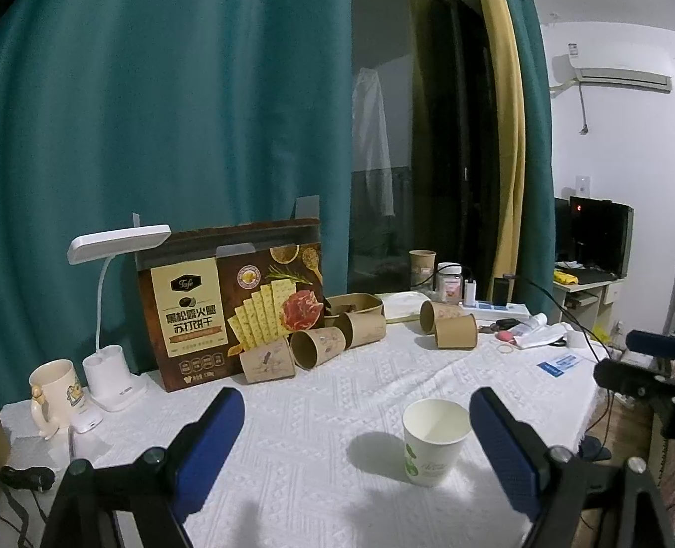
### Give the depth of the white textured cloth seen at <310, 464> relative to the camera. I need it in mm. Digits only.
314

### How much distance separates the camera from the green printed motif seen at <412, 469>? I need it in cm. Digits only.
27.1

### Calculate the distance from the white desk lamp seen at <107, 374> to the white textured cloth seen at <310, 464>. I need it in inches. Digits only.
15.1

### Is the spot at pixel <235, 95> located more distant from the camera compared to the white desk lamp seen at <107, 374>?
yep

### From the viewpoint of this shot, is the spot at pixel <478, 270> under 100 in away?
yep

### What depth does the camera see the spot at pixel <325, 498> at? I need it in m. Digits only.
0.264

